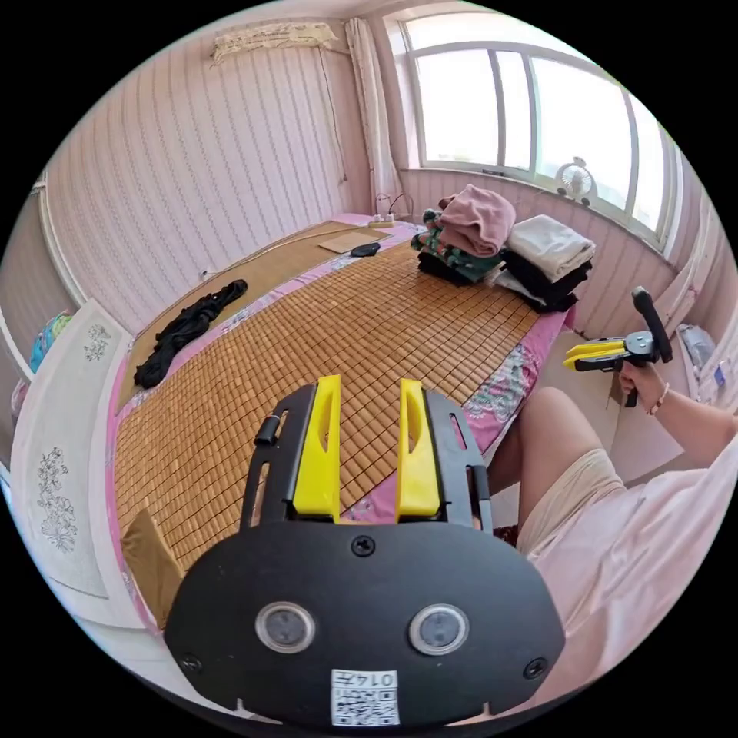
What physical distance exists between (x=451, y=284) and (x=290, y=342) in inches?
27.42

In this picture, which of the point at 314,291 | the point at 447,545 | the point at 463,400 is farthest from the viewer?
the point at 314,291

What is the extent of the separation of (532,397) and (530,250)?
561mm

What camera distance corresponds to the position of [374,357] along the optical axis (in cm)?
64.5

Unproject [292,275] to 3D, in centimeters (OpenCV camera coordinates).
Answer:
(-45.2, -58.2, 112.2)

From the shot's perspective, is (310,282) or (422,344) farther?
(310,282)

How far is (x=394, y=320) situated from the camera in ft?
2.411

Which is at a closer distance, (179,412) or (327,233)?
(179,412)

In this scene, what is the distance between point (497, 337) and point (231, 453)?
0.880 meters

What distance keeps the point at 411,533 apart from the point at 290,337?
804 millimetres

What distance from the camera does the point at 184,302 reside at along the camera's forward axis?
4.409 feet

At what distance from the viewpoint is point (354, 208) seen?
197.6 cm

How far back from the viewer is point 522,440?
1.465ft

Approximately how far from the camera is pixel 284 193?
4.797ft

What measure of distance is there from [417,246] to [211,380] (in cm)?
103.4

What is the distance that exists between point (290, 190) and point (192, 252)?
1043 mm

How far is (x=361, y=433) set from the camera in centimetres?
49.8

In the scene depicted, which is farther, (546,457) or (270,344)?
(270,344)

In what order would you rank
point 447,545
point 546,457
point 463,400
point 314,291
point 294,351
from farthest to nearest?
point 314,291
point 294,351
point 463,400
point 546,457
point 447,545

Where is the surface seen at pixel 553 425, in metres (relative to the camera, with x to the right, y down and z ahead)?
(0.407, 0.108, 0.370)

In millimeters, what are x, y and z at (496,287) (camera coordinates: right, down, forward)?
(548, -388, 798)

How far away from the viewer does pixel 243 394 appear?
0.628m

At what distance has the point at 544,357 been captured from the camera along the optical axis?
22.86 inches
